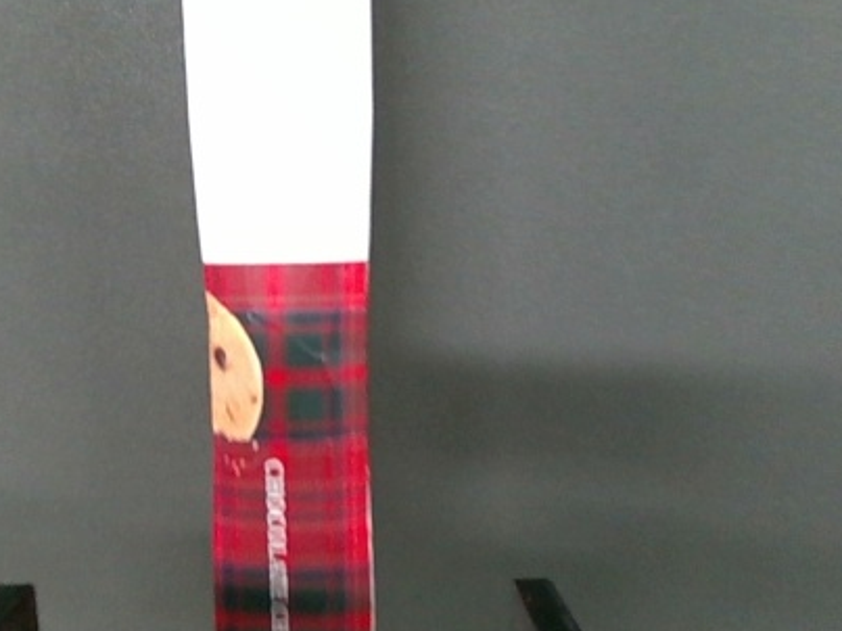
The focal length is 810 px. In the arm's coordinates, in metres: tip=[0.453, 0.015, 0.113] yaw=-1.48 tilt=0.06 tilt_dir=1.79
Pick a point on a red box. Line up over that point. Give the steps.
Red box: pixel (278, 441)
Going straight down, the gripper lands at: (280, 532)
Gap right in the image ≈ 0.000 m
Gap up in the image ≈ 0.022 m
Image right, in the arm's axes = (cos(yaw), sin(yaw)) = (cos(-1.48), sin(-1.48)) = (0.091, -0.996)
Image up, in the arm's axes = (-sin(yaw), cos(yaw)) = (0.996, 0.091)
Move = gap right × image right + gap up × image up = 0.000 × (0.091, -0.996) + 0.022 × (0.996, 0.091) = (0.022, 0.002) m
New position = tip + move = (0.453, 0.015) + (0.022, 0.002) = (0.475, 0.017) m
Length of the move = √(0.022² + 0.002²) = 0.022 m
Already lined up (within 0.02 m)? 0.022 ≥ 0.02, so no
